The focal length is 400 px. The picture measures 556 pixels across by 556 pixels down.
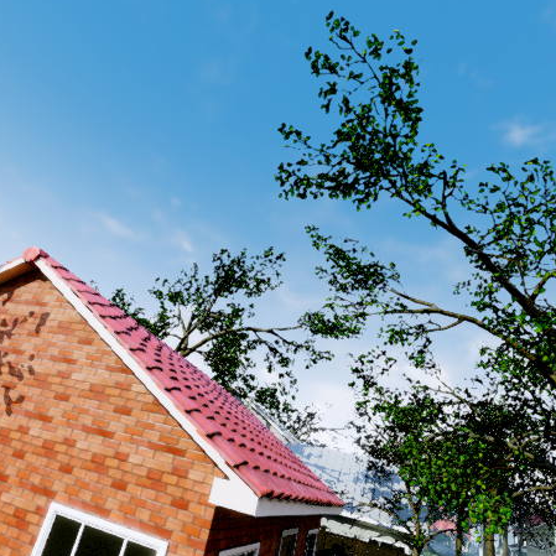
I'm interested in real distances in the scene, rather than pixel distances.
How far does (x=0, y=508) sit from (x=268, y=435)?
786 cm

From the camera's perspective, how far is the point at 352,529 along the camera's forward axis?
65.8 feet

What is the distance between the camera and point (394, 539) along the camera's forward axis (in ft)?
63.9

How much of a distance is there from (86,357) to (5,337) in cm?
206

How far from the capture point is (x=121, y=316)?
804 cm

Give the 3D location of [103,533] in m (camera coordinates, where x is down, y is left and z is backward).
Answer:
(3.51, 2.40, -4.99)

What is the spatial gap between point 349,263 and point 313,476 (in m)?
7.44

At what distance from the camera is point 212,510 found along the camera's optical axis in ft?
15.8

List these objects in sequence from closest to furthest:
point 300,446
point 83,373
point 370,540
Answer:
1. point 83,373
2. point 370,540
3. point 300,446

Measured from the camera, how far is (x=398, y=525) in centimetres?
1974

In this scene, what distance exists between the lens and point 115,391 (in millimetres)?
6031

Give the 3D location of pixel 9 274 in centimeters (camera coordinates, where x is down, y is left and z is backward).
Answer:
(-5, 554, -780)

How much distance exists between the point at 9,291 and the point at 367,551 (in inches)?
811

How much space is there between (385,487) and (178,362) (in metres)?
17.9

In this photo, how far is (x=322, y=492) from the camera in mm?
10513

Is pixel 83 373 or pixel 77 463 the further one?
pixel 83 373

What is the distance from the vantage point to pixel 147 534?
4.84 meters

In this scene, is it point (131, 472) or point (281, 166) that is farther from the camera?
point (281, 166)

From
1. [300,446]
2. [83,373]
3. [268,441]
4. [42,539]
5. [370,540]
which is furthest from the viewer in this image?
[300,446]

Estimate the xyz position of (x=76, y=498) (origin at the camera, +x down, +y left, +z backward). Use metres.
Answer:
(3.21, 2.93, -5.29)

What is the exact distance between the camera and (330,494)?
466 inches

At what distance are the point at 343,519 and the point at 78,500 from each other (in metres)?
19.0

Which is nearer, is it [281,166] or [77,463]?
[77,463]
